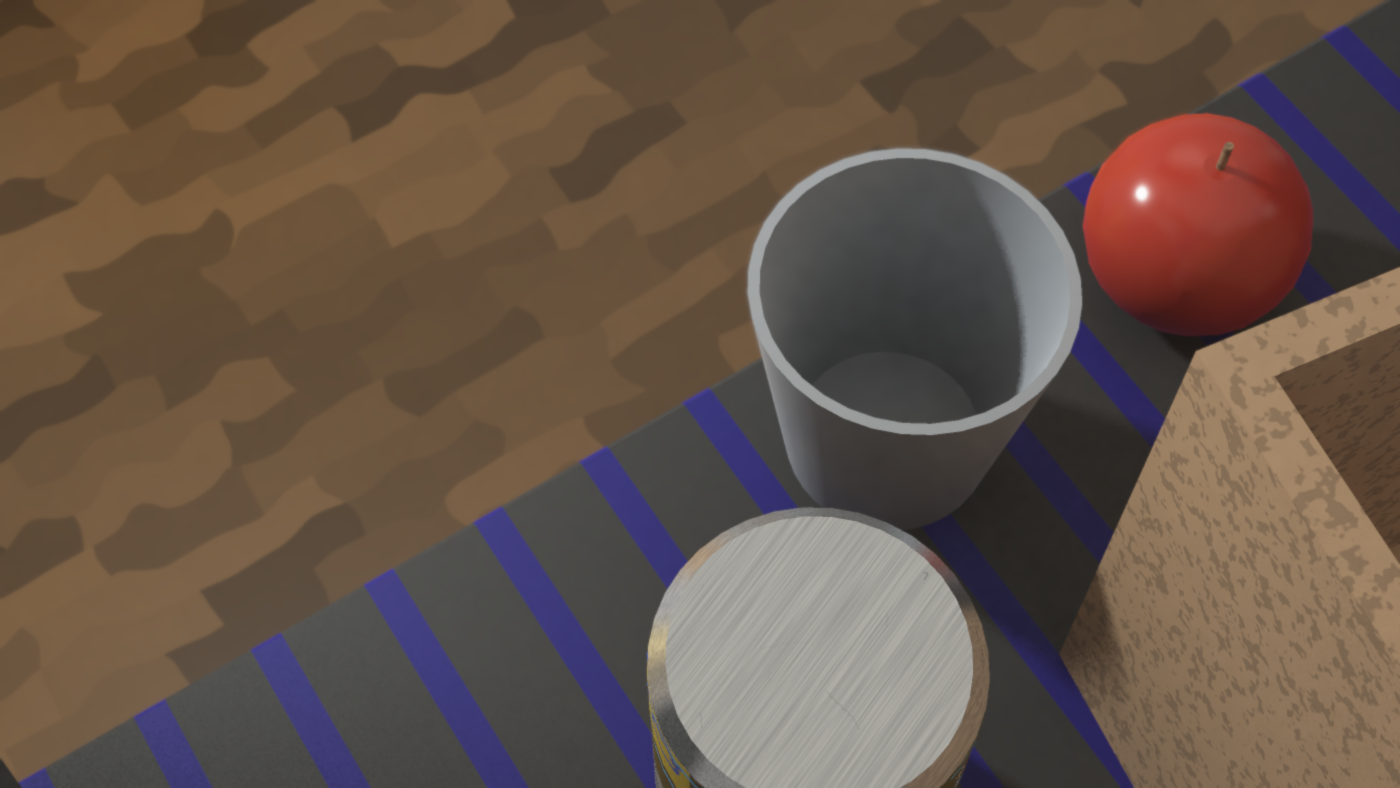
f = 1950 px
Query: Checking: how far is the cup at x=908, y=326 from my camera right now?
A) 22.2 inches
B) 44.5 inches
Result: A
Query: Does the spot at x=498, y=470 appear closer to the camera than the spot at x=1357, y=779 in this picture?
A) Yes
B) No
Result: B
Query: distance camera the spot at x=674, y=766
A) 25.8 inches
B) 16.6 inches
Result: B
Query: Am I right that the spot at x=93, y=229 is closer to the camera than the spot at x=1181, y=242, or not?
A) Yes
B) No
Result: B
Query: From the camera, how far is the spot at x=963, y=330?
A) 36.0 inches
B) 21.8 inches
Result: B
